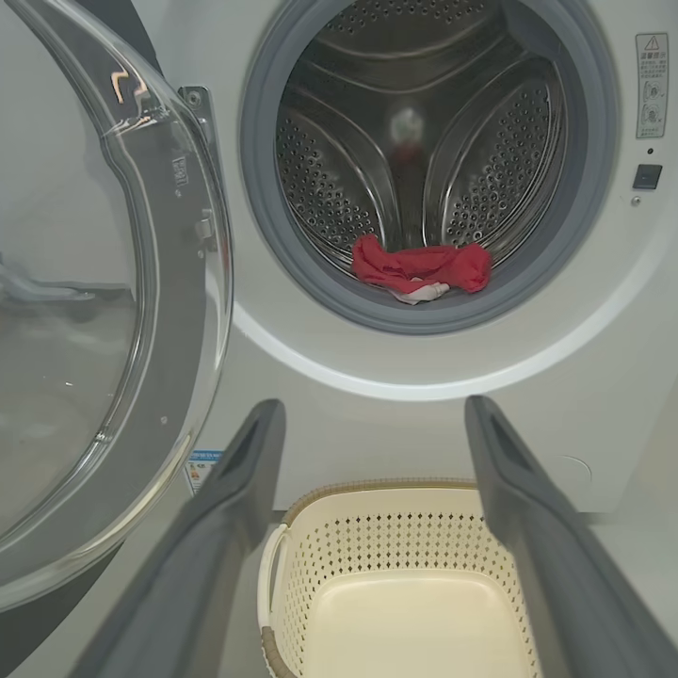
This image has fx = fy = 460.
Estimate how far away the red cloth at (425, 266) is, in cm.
49.4
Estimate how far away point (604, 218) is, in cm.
40.6
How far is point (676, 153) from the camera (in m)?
0.372
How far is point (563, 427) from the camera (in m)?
0.504
